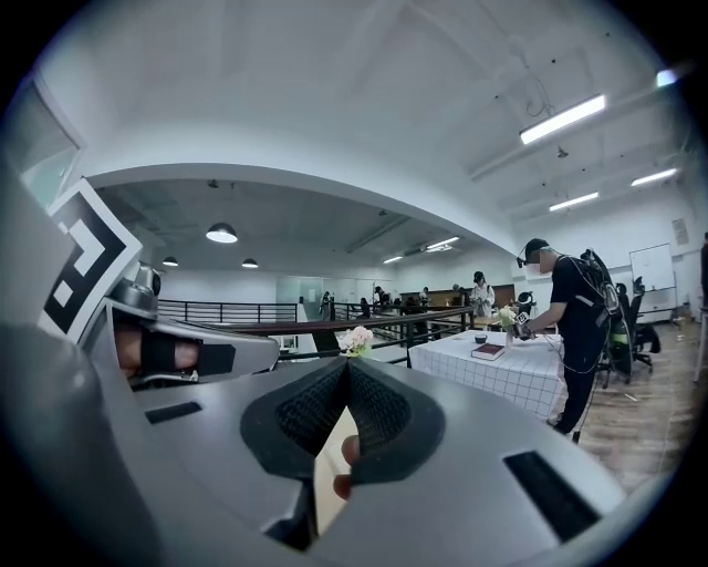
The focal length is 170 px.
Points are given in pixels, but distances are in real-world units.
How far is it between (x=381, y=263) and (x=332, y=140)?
521.5 cm

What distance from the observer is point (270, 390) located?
0.062m

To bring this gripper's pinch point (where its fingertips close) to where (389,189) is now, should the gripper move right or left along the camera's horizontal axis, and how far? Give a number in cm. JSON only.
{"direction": "right", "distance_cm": 40.6}

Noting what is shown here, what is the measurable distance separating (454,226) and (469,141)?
1490 millimetres

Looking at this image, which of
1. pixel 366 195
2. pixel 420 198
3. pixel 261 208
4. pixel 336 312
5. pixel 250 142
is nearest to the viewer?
pixel 250 142

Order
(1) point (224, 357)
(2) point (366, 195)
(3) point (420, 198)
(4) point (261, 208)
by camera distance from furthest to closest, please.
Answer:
(4) point (261, 208) > (3) point (420, 198) > (2) point (366, 195) > (1) point (224, 357)

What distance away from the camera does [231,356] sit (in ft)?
0.279

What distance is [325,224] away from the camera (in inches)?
174.76

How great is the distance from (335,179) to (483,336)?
5.904ft

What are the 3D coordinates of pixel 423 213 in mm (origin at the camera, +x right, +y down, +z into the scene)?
(846, -740, 1763)

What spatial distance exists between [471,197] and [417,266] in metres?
3.557

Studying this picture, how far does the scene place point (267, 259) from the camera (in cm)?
522.4

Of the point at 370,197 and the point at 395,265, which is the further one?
the point at 395,265

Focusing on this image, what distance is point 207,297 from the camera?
4.547 m

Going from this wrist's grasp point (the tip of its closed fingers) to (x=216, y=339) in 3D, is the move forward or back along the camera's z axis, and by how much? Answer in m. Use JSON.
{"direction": "back", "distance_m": 0.028}

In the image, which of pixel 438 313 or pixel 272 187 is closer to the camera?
pixel 438 313

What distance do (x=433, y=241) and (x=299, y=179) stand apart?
4.910 metres

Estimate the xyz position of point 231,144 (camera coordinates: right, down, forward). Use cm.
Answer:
(-91.5, -103.2, 92.5)

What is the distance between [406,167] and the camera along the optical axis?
5.655ft

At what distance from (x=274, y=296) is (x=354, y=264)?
10.289 ft

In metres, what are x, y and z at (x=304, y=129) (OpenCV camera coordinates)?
(-0.415, -1.375, 1.218)

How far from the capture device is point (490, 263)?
397.1 cm

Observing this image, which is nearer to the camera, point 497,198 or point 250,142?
point 250,142

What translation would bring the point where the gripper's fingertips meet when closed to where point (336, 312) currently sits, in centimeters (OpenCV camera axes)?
(-46.9, 126.6, 600.8)

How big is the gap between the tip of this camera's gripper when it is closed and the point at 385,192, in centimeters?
166.8

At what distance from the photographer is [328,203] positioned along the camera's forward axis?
11.516 feet

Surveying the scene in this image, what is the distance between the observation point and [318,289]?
6.179 meters
